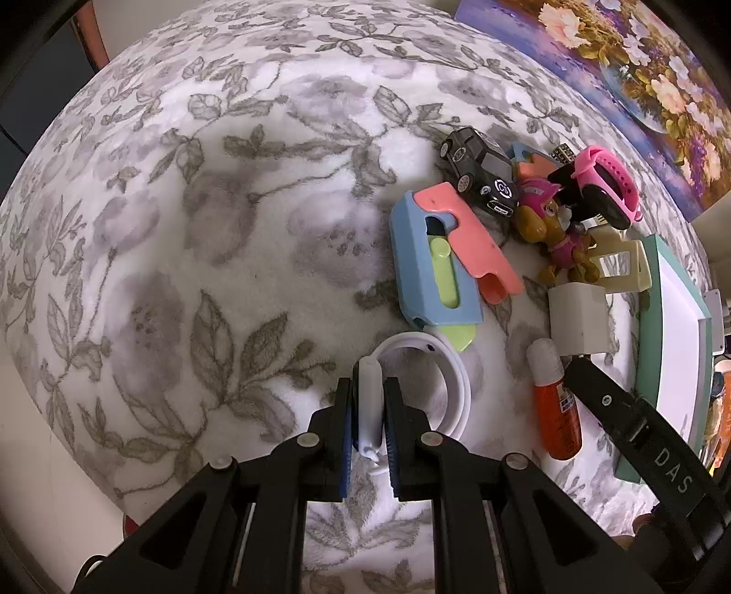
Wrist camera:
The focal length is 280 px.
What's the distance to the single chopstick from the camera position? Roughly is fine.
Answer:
Not in view
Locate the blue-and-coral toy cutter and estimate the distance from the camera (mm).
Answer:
x=438, y=270, 119 millimetres
